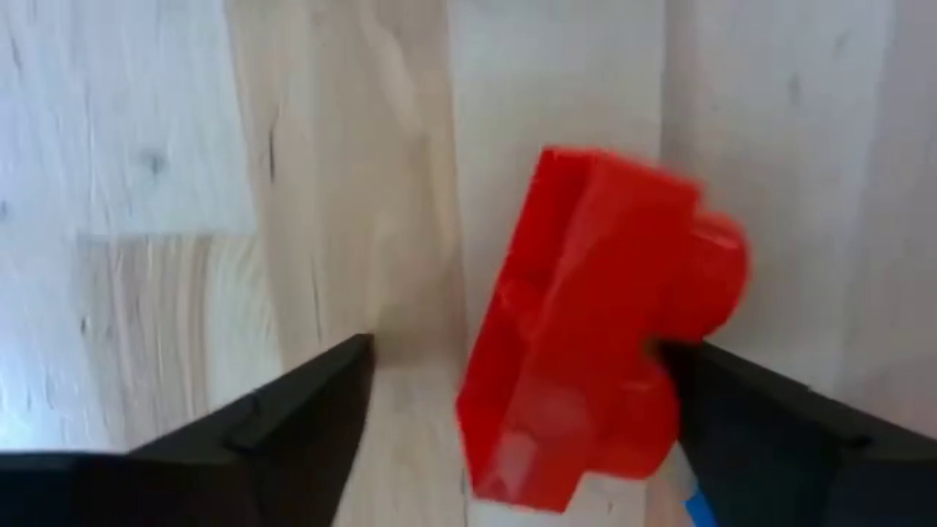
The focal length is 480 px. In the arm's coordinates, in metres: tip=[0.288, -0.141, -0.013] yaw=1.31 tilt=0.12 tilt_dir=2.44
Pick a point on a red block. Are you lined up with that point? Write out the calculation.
Red block: pixel (593, 330)
Spot straight below the gripper: (516, 350)
Gap right in the image ≈ 0.009 m
Gap up in the image ≈ 0.017 m
Image right, in the arm's axes = (cos(yaw), sin(yaw)) = (cos(1.31), sin(1.31)) = (0.258, 0.966)
Image up, in the arm's axes = (-sin(yaw), cos(yaw)) = (-0.966, 0.258)
Move = gap right × image right + gap up × image up = 0.009 × (0.258, 0.966) + 0.017 × (-0.966, 0.258) = (-0.014, 0.013) m
New position = tip + move = (0.288, -0.141) + (-0.014, 0.013) = (0.274, -0.128) m
Length of the move = √((-0.014)² + 0.013²) = 0.019 m
Lined up (within 0.02 m)? 0.019 < 0.02, so yes
